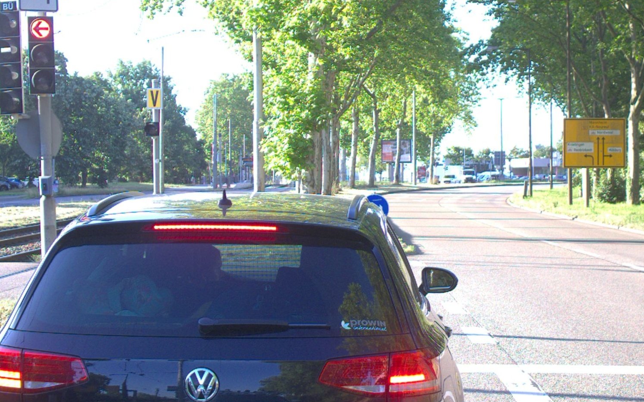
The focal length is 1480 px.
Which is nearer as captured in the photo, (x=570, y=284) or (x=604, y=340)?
(x=604, y=340)

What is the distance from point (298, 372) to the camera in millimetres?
4750

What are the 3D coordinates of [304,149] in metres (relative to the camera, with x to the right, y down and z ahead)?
(-0.48, -1.42, 40.80)

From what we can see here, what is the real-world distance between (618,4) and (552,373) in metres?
62.6

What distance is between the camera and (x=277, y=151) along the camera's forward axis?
1610 inches

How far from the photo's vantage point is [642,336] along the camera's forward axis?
578 inches

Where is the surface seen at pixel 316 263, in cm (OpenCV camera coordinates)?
(-2, 21, 501)

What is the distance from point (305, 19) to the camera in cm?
4135

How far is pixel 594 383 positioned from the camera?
11255 millimetres

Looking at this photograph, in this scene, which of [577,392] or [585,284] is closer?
[577,392]

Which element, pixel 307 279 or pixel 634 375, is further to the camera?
pixel 634 375

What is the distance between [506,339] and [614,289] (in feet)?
24.1

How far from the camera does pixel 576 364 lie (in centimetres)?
1232

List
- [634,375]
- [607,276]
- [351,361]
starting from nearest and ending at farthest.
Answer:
[351,361]
[634,375]
[607,276]

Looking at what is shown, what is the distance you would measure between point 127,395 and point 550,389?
657 cm

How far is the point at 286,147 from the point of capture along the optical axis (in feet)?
134

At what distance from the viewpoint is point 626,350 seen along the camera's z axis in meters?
13.5

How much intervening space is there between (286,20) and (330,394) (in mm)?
37140

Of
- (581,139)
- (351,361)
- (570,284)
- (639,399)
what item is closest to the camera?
(351,361)

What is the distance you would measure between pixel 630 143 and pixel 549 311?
168ft

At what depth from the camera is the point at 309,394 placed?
4703 mm

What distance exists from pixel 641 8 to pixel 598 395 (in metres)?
64.5

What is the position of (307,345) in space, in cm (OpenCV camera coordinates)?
(-5, 47, 480)
